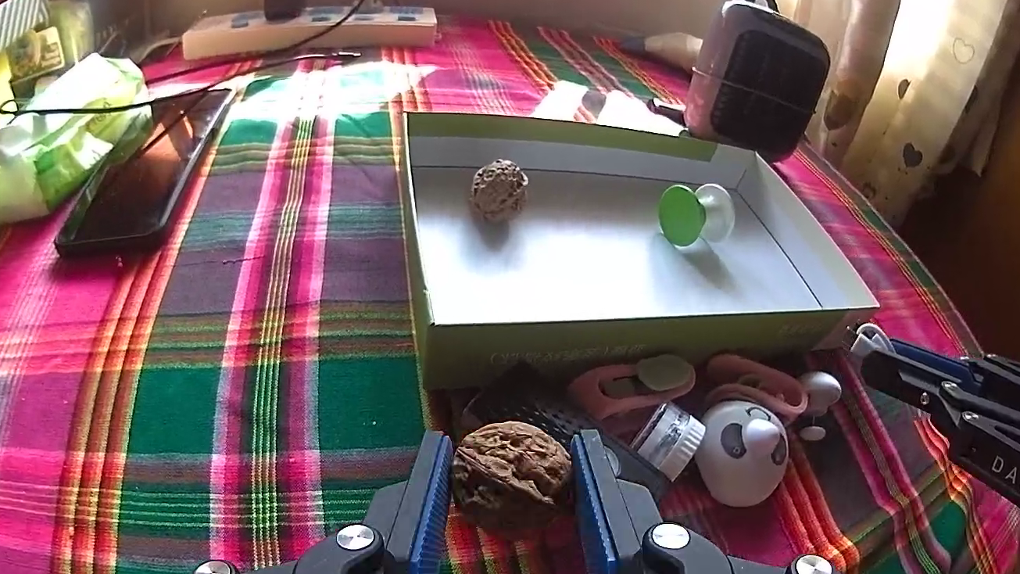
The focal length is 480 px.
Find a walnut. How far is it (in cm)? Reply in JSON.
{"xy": [499, 190], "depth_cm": 21.6}
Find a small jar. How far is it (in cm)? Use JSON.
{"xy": [671, 432], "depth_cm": 14.6}
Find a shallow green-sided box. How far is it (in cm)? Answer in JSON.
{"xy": [636, 331], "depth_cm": 16.5}
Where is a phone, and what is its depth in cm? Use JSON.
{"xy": [136, 182], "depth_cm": 20.3}
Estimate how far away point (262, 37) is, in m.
0.348
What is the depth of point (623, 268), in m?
0.233
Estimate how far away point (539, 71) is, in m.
0.406
